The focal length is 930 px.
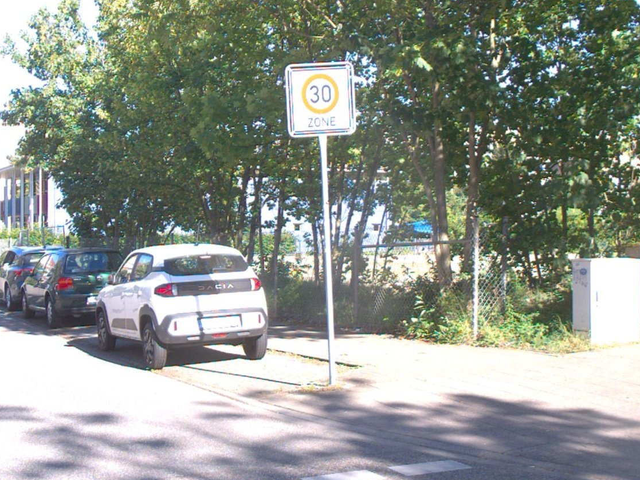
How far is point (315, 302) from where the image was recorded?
16460 mm

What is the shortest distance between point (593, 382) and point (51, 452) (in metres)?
5.14

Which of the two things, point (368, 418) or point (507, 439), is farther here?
point (368, 418)

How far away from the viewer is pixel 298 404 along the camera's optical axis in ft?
28.2

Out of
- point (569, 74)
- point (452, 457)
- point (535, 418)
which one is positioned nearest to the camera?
point (452, 457)

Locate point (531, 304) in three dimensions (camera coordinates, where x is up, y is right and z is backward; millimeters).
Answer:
(-810, 2776, -12450)

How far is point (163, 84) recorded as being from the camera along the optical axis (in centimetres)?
1963

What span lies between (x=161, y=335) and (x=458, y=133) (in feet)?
18.0

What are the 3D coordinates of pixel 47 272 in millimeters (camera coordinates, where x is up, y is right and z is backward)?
(-617, -5427, -18059)

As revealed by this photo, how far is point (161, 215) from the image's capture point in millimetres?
27148

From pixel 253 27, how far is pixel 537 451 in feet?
37.4

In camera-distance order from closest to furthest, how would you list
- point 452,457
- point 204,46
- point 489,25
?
point 452,457 < point 489,25 < point 204,46

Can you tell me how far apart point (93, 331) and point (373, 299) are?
5229 mm

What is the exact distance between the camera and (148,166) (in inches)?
931

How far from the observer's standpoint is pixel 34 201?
230ft

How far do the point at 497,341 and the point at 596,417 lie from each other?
4.02m

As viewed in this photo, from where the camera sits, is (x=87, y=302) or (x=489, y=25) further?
(x=87, y=302)

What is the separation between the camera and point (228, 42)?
16474 millimetres

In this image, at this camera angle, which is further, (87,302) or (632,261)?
(87,302)

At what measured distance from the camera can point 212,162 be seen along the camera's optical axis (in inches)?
777

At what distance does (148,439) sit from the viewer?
7296mm

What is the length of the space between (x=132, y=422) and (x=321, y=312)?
8957 millimetres

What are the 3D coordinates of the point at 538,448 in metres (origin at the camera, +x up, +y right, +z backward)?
(-1.45, 1.59, -6.91)
